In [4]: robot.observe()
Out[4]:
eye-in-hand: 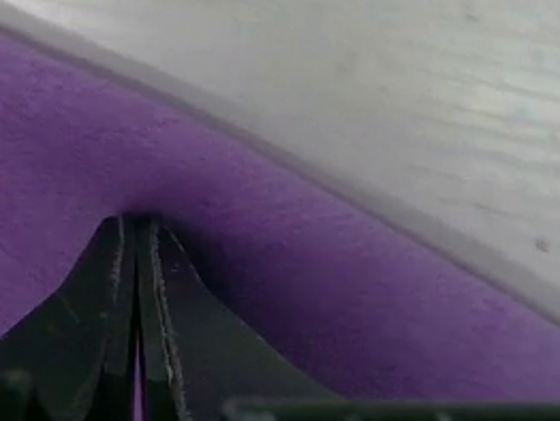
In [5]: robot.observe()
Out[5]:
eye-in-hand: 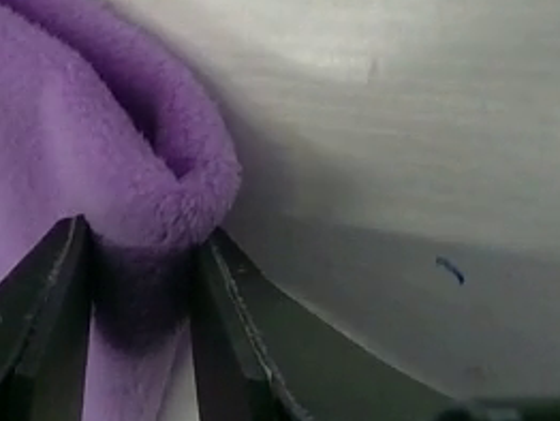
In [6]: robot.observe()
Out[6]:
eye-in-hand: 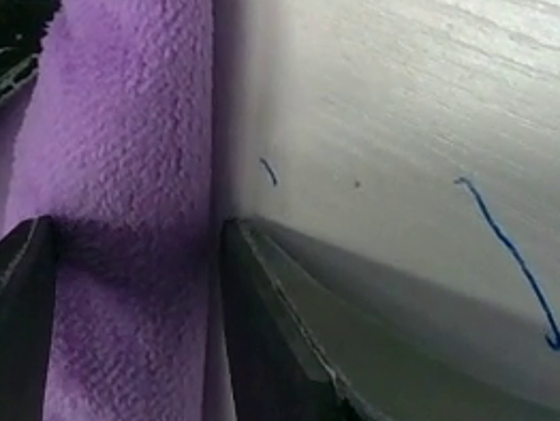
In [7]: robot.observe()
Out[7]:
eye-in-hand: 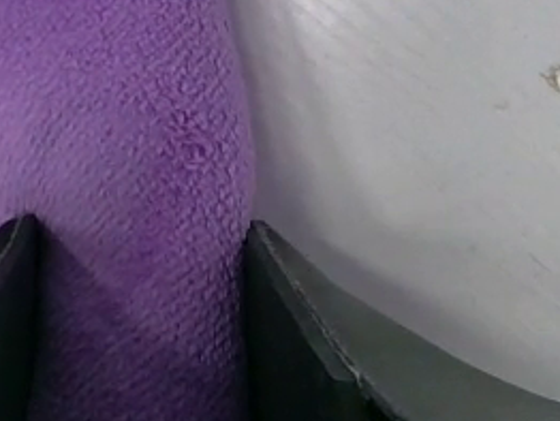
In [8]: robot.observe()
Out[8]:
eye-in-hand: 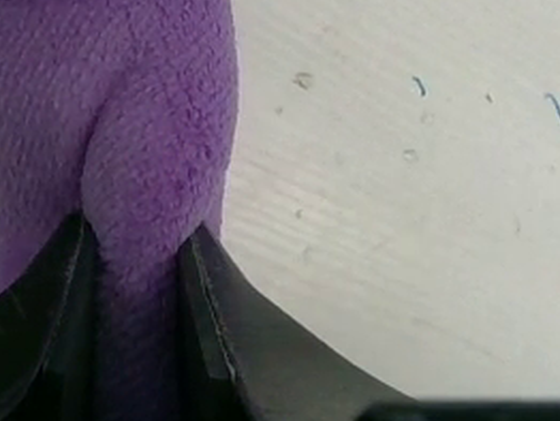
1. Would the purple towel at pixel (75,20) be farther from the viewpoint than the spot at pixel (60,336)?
yes
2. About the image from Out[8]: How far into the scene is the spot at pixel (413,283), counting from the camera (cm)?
roughly 21 cm
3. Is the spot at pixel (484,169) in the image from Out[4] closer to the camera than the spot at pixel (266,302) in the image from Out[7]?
no
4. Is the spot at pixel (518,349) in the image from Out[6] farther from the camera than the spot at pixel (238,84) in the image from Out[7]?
no
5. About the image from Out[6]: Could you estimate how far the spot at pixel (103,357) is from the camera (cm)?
roughly 15 cm
